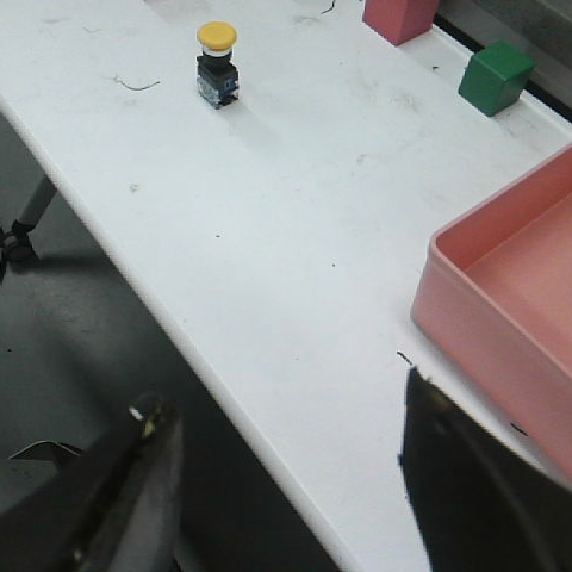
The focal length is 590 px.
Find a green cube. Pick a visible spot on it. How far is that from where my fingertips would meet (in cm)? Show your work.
Where the fingertips would meet: pixel (292, 433), depth ≈ 11.7 cm
Green cube: pixel (497, 74), depth ≈ 58.8 cm
Forward = object depth - fingertip depth = 58.8 - 11.7 = 47.1 cm
Right of the fingertips ≈ 21.6 cm
Down from the fingertips ≈ -22.8 cm
Straight-line distance = sqrt(forward^2 + right^2 + down^2) = sqrt(47.1^2 + 21.6^2 + (-22.8)^2) = 56.6 cm
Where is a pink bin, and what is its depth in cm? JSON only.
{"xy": [539, 297], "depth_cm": 50.0}
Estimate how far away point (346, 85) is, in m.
0.64
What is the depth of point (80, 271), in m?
1.32
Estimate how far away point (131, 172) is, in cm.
55.1
